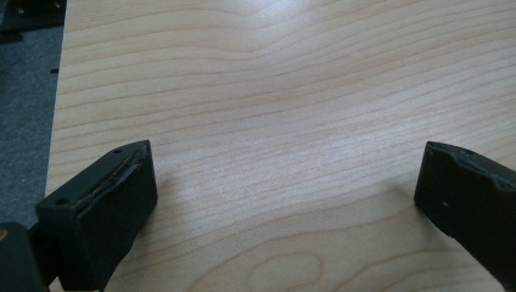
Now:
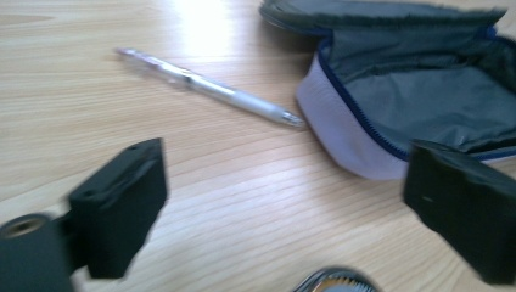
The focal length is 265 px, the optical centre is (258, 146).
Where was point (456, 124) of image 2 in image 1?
out of view
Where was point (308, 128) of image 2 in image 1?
out of view
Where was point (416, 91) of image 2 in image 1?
out of view
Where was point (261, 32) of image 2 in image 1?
out of view
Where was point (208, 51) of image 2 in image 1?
out of view
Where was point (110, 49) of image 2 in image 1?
out of view
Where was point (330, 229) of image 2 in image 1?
out of view
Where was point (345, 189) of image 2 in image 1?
out of view
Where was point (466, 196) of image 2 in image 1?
on the gripper
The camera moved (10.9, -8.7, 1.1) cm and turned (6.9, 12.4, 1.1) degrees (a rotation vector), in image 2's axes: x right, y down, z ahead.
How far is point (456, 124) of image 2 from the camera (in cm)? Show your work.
Match in image 1: out of view, so can't triangulate
Estimated depth ≈ 20.4 cm
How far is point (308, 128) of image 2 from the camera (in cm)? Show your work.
Match in image 1: out of view, so can't triangulate
Estimated depth ≈ 19.4 cm
